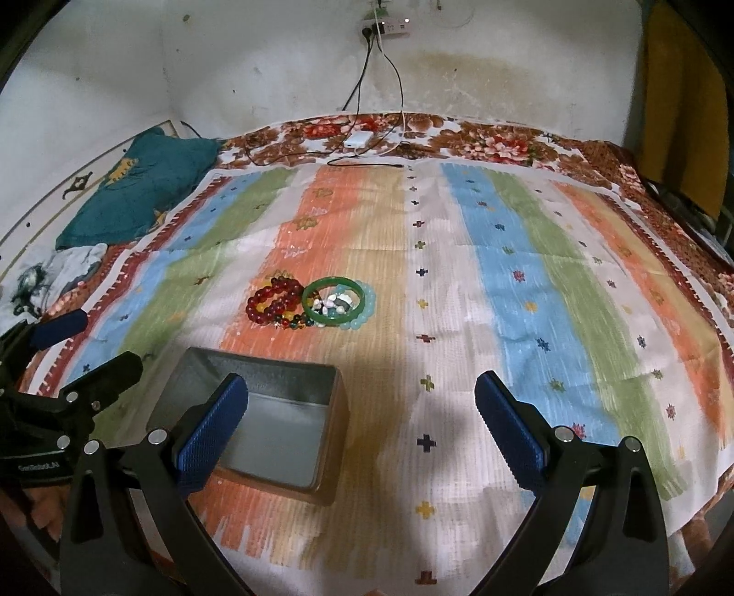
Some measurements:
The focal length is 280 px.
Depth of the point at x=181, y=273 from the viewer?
About 398 millimeters
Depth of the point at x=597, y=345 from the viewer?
About 256 millimeters
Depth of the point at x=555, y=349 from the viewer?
About 260 millimeters
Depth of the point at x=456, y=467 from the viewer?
About 182 millimeters
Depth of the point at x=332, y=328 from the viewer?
About 310 millimeters
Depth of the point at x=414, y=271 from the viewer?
About 367 millimeters
